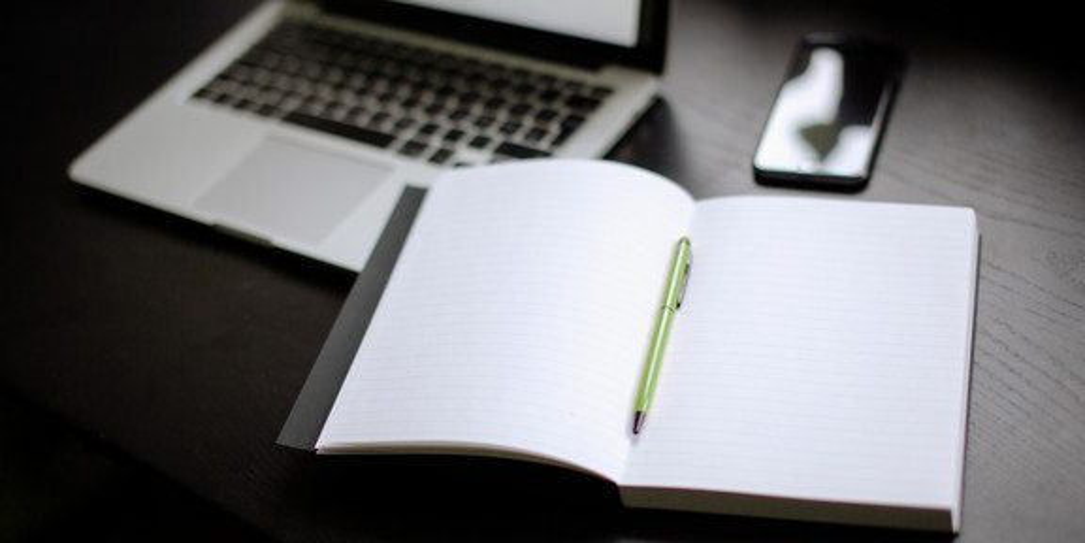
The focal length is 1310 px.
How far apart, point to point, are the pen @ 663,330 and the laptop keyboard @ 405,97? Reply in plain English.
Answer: Around 31.3 cm.
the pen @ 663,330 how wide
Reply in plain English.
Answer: 0.7 cm, roughly.
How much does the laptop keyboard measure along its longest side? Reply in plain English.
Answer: That's around 25.5 cm.
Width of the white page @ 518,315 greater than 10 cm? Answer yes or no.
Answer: yes
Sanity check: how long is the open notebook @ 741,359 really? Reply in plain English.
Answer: 30.2 cm, roughly.
